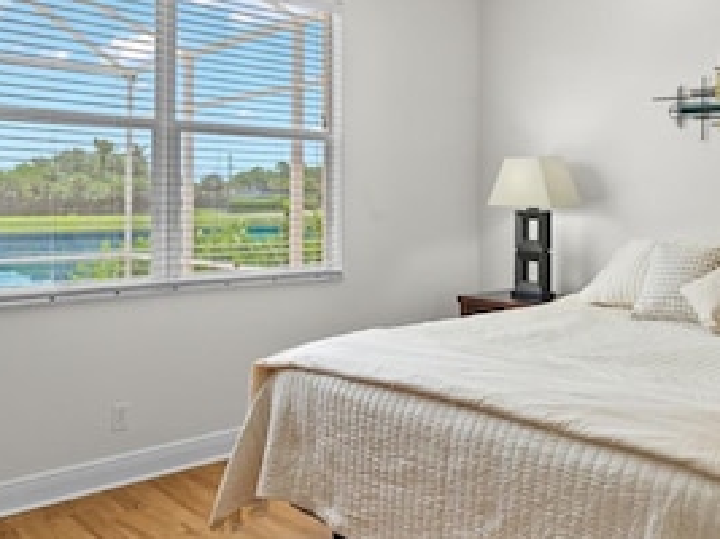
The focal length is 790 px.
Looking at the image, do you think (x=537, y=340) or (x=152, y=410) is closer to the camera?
(x=537, y=340)

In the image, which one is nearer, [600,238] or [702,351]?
[702,351]

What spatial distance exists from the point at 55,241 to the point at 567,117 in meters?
2.48

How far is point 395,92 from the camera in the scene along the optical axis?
4348 mm

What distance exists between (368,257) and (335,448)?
203 cm

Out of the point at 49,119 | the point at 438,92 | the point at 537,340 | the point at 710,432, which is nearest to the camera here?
the point at 710,432

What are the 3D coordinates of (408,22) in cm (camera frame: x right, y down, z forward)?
(28, -137, 436)

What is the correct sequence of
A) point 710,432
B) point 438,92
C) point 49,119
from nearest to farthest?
point 710,432
point 49,119
point 438,92

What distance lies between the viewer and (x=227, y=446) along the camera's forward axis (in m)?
3.94

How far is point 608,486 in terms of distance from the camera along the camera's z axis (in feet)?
5.32

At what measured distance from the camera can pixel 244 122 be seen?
3915 mm

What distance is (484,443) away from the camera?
191 centimetres

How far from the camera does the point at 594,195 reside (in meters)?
4.05

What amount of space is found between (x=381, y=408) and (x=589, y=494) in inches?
28.3

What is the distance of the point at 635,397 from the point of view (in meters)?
1.81

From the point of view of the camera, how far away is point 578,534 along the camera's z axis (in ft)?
5.54

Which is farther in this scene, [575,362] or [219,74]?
[219,74]

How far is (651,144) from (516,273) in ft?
3.28

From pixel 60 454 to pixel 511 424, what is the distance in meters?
2.24

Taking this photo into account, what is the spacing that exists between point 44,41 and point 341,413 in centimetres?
202

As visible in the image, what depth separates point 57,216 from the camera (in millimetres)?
3504

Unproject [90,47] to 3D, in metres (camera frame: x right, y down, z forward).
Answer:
(-1.05, -0.91, 3.49)

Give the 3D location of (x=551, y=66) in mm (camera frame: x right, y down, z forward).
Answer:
(1065, -1133, 4229)
